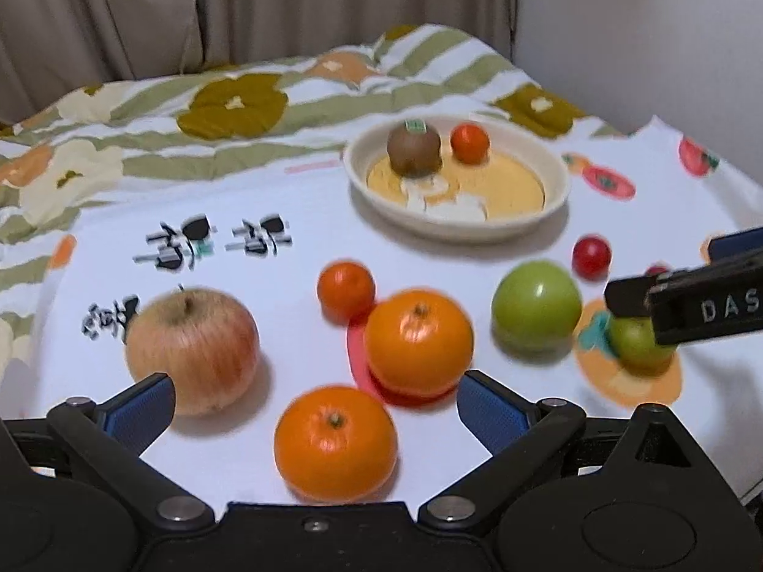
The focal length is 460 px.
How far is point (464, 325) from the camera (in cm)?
22.6
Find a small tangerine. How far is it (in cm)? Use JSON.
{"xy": [346, 291], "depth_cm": 27.1}
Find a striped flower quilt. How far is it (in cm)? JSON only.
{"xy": [17, 179], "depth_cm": 85.1}
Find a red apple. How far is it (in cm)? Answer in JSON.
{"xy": [192, 351], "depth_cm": 20.6}
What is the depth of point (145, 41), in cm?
108.9
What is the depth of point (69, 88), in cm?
117.8
